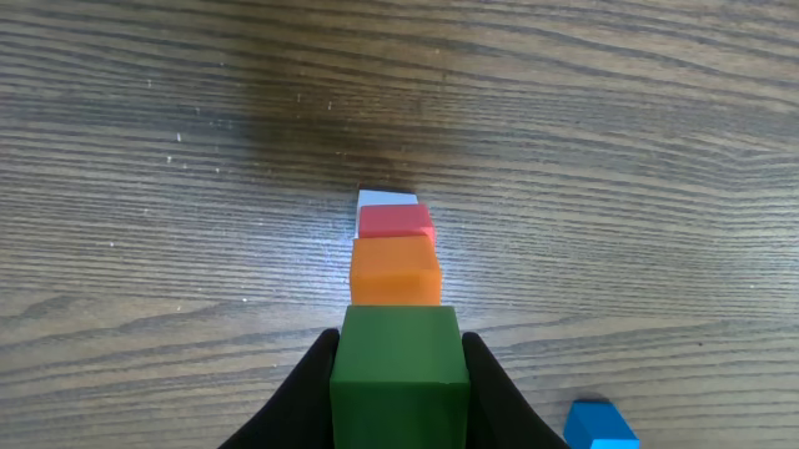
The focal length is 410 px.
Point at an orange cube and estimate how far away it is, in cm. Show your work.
Pixel: (395, 270)
Endpoints: (351, 270), (440, 270)
Apparent size = 440 - 351 = 89 px
Physical size ≈ 2.6 cm
Distance = focal length × physical size / apparent size = 410 × 2.6 / 89 = 12.0 cm
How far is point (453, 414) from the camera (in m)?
0.080
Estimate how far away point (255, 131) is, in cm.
17.3
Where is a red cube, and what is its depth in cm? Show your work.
Pixel: (401, 220)
Endpoints: (359, 218), (433, 224)
Apparent size = √((433 - 359)² + (224 - 218)²) = 74 px
Physical size ≈ 2.6 cm
Distance = focal length × physical size / apparent size = 410 × 2.6 / 74 = 14.4 cm
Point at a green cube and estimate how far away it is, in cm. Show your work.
Pixel: (401, 374)
Endpoints: (331, 377), (467, 377)
Apparent size = 467 - 331 = 136 px
Physical size ≈ 2.6 cm
Distance = focal length × physical size / apparent size = 410 × 2.6 / 136 = 7.8 cm
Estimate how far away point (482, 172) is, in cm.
18.5
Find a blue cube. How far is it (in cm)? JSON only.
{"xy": [597, 429], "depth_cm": 21.7}
